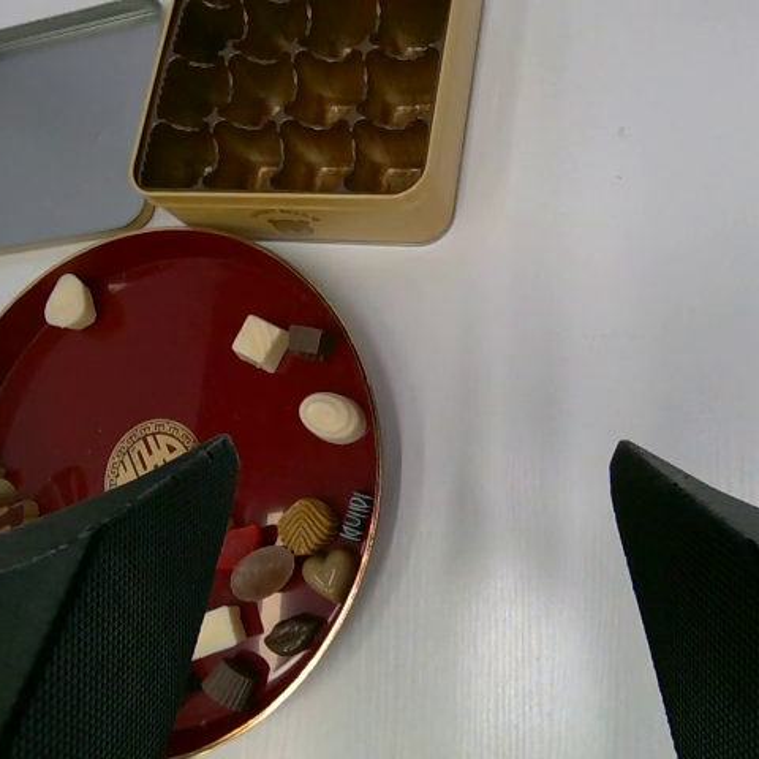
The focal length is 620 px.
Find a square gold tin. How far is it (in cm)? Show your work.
Position in the image: (301, 119)
Edge pixels: (146, 111), (465, 122)
Apparent size = √((465 − 146)² + (122 − 111)²) = 319 px
Actual size ≈ 18.7 cm
Depth = focal length × actual size ÷ apparent size = 620 × 18.7 ÷ 319 = 36.3 cm
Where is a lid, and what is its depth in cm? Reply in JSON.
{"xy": [45, 103], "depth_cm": 46.2}
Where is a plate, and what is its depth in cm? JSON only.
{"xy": [73, 410], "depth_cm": 39.5}
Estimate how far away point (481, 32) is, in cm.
38.4
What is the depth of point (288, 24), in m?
0.371
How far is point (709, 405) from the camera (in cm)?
30.8
